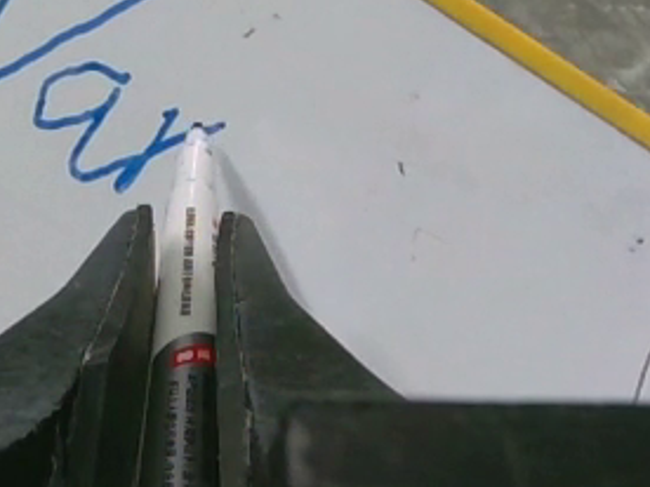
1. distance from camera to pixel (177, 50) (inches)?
Pixel (177, 50) sits about 8.4in away.
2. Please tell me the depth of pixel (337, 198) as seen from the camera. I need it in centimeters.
About 21.5cm.
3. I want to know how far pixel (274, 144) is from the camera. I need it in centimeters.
Estimated at 21.5cm.
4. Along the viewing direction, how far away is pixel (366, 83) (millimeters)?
Somewhere near 208mm.
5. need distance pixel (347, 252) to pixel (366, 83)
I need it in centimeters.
I get 3.9cm.
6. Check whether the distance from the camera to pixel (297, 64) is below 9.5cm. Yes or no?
No.
